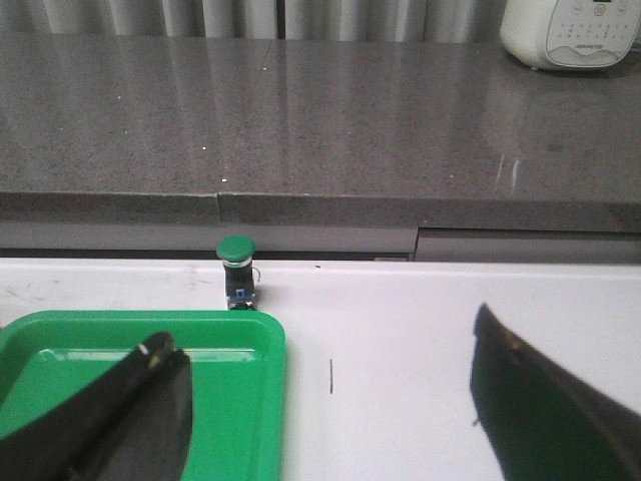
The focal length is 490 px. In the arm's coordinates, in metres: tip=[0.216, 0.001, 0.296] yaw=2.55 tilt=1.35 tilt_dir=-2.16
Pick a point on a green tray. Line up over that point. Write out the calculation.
Green tray: pixel (240, 400)
Spot straight below the gripper: below the picture
Gap right in the picture ≈ -0.079 m
Gap up in the picture ≈ 0.200 m
Picture right, in the arm's axes = (cos(yaw), sin(yaw)) = (cos(2.55), sin(2.55)) = (-0.830, 0.558)
Picture up, in the arm's axes = (-sin(yaw), cos(yaw)) = (-0.558, -0.830)
Move = gap right × picture right + gap up × picture up = -0.079 × (-0.830, 0.558) + 0.200 × (-0.558, -0.830) = (-0.046, -0.210) m
Goal = tip + move = (0.216, 0.001) + (-0.046, -0.210) = (0.170, -0.209) m
Length of the move = √((-0.046)² + (-0.210)²) = 0.215 m
Lined up already (within 0.02 m)? 0.215 ≥ 0.02, so no
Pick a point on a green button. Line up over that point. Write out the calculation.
Green button: pixel (237, 270)
Spot straight below the gripper: below the picture
Gap right in the picture ≈ -0.089 m
Gap up in the picture ≈ 0.308 m
Picture right, in the arm's axes = (cos(yaw), sin(yaw)) = (cos(2.55), sin(2.55)) = (-0.830, 0.558)
Picture up, in the arm's axes = (-sin(yaw), cos(yaw)) = (-0.558, -0.830)
Move = gap right × picture right + gap up × picture up = -0.089 × (-0.830, 0.558) + 0.308 × (-0.558, -0.830) = (-0.098, -0.305) m
Goal = tip + move = (0.216, 0.001) + (-0.098, -0.305) = (0.118, -0.304) m
Length of the move = √((-0.098)² + (-0.305)²) = 0.320 m
Lined up already (within 0.02 m)? 0.320 ≥ 0.02, so no
